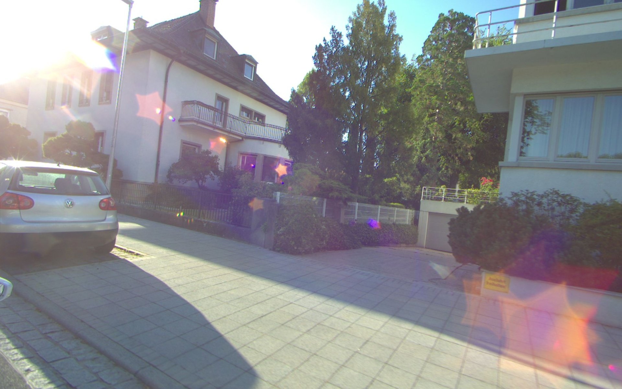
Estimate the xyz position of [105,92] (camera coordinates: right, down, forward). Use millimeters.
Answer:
(-11725, -6020, 18115)

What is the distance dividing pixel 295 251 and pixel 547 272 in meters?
4.63

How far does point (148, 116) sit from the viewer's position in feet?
52.3

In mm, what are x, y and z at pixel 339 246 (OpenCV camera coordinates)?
(726, 1117, 8640)

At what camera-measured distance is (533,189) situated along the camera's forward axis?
743cm

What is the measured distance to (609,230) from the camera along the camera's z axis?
528 cm

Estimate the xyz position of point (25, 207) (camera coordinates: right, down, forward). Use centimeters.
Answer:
(-408, 7, 455)

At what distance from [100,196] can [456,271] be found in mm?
7484

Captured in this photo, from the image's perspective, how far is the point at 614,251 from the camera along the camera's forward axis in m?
5.48

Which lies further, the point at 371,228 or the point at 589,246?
the point at 371,228

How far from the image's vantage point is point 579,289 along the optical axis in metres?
4.69

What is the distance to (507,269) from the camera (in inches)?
208

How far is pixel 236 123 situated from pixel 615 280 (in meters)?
19.6

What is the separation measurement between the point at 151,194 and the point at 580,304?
51.1 ft

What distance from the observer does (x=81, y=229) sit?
5013mm

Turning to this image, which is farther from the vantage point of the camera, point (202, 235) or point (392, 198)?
point (392, 198)

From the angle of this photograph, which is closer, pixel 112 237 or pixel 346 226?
pixel 112 237

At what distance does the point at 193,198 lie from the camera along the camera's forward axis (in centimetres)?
1497

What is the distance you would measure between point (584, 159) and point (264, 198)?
23.9 feet

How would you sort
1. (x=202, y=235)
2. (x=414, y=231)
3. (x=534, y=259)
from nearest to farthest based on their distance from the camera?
(x=534, y=259), (x=202, y=235), (x=414, y=231)

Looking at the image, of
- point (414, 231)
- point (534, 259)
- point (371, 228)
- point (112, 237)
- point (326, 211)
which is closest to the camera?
point (534, 259)

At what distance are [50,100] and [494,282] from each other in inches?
1086

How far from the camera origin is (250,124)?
20.2m
